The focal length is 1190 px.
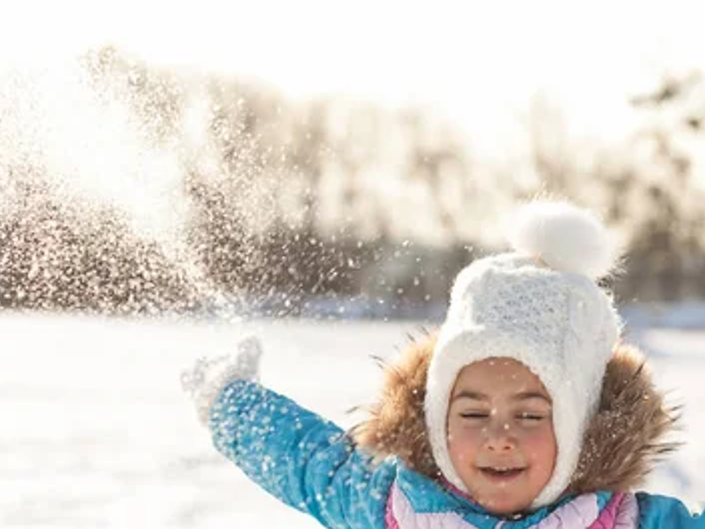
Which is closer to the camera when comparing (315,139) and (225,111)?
(225,111)

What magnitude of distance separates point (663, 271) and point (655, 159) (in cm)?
690

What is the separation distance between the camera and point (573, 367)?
2.13 metres

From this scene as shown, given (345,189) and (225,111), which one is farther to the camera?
(345,189)

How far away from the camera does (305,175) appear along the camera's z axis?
49.5 feet

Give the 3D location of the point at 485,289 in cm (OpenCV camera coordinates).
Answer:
(25, 5, 220)

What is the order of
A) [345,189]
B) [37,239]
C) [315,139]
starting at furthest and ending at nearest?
[345,189] → [315,139] → [37,239]

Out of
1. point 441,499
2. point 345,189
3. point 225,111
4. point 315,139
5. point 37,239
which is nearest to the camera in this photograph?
point 441,499

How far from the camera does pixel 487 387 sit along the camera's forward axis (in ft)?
6.98

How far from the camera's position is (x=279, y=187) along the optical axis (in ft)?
24.6

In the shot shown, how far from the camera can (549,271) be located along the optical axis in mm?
2235

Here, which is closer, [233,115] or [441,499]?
[441,499]

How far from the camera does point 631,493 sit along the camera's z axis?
6.93ft

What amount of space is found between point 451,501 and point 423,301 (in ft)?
57.9

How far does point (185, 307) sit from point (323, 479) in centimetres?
127

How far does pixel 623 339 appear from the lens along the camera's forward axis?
2395 mm

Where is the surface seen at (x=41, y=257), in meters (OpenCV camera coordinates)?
(-0.98, -0.02, 3.75)

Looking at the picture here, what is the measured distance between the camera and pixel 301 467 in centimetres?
231

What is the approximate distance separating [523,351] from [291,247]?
8.75 m

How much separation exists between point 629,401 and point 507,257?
368 millimetres

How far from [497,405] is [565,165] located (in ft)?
78.7

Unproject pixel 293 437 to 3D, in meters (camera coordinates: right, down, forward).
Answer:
(-0.12, 0.34, 2.35)

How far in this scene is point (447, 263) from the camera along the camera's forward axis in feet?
62.5
